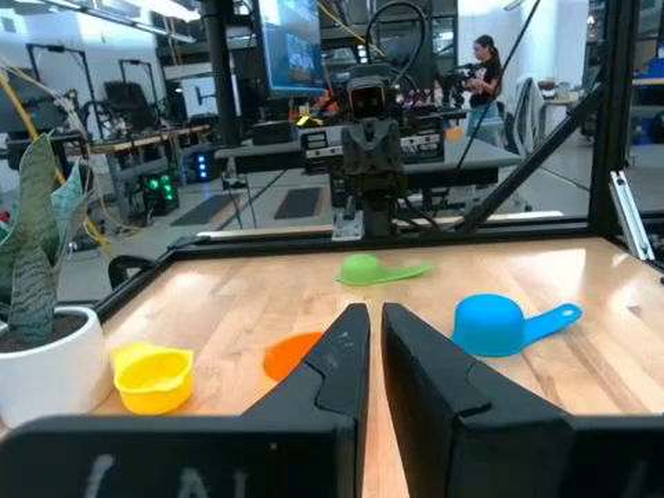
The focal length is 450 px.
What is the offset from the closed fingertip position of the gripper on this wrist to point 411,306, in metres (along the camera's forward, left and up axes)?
(0.453, -0.089, -0.052)

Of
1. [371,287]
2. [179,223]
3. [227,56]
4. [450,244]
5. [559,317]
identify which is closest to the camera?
[559,317]

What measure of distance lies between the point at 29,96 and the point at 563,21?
4728 millimetres

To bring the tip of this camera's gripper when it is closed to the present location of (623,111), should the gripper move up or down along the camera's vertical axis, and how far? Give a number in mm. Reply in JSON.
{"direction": "up", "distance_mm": 224}

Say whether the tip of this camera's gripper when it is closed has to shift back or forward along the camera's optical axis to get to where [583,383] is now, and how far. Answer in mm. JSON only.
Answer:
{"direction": "forward", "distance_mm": 276}

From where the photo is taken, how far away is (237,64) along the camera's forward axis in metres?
1.181

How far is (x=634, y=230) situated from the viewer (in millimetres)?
657

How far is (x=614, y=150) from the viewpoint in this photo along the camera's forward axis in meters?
0.680

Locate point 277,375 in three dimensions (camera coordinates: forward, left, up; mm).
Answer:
(364, 44, -103)

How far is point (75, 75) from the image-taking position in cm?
407.5

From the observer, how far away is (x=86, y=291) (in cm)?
248.0

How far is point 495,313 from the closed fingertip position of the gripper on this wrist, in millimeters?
366

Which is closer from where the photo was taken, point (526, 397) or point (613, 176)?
point (526, 397)

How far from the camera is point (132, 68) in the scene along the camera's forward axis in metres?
4.365

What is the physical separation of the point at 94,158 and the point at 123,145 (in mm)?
247

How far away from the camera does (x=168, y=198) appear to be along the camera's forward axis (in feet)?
13.401

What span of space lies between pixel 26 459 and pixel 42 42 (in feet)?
16.671

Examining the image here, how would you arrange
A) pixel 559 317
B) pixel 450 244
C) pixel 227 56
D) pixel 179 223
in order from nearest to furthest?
pixel 559 317 < pixel 450 244 < pixel 227 56 < pixel 179 223

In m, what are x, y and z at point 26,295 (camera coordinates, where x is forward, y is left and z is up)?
(0.373, 0.255, -0.039)

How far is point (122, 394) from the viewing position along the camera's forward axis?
15.52 inches

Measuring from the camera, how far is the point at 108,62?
4.331m

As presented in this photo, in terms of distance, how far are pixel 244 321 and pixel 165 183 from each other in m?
3.790

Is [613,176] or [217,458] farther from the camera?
[613,176]

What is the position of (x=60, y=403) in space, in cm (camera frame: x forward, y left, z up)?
(39.2, 24.0, -13.6)

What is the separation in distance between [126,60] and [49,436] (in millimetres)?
5131

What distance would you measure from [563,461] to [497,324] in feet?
1.390

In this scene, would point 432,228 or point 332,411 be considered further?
point 432,228
